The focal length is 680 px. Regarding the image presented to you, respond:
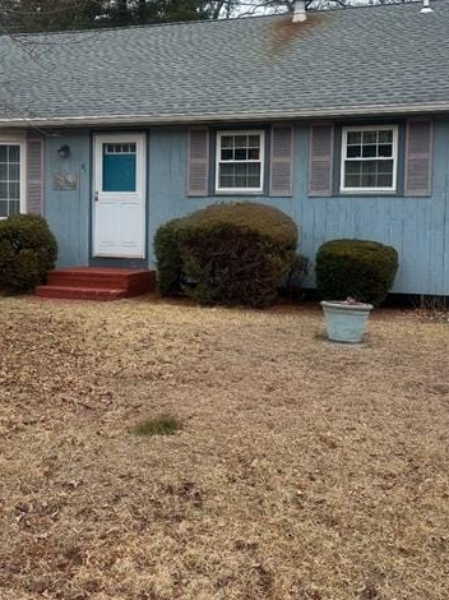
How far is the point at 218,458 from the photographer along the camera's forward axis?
13.2 feet

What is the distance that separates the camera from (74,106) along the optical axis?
11019 millimetres

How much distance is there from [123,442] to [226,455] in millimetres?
653

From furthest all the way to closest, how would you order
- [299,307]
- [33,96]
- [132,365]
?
[33,96], [299,307], [132,365]

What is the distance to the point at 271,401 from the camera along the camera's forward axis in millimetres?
5176

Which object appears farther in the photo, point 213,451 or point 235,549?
point 213,451

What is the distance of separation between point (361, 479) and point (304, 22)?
11043 mm

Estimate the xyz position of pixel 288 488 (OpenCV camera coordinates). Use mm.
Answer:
(338, 985, 3687)

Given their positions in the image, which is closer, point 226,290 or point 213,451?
point 213,451

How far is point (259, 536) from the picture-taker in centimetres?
319

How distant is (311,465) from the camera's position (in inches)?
157

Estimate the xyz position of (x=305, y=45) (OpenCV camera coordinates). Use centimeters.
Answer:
(143, -450, 1184)

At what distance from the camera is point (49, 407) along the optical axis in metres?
4.91

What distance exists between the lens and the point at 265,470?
391 cm

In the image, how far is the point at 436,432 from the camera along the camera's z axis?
461cm

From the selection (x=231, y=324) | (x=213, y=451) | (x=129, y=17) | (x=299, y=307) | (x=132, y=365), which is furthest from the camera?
(x=129, y=17)

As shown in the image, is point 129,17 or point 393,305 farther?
point 129,17

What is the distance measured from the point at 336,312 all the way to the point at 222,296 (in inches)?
91.4

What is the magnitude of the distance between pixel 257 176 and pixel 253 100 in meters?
1.15

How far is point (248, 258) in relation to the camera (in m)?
8.87

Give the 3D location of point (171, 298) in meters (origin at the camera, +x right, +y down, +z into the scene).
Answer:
(-0.77, -0.03, 9.95)

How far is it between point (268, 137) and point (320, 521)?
7662 mm

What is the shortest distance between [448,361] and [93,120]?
666 centimetres
